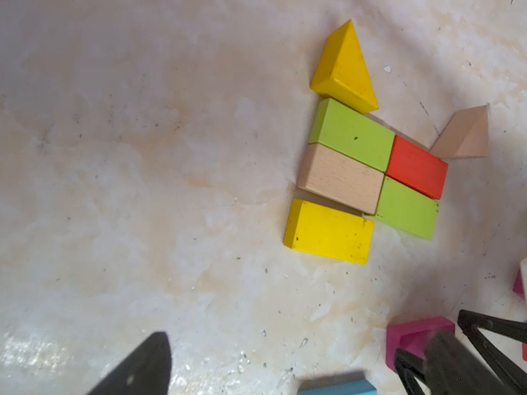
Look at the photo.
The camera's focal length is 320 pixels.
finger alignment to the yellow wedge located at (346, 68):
0.03 m to the right, then 0.05 m up
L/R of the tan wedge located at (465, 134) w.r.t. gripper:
right
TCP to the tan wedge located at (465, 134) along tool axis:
0.18 m
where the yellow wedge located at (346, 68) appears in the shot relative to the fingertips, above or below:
above
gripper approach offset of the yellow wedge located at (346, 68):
0.14 m
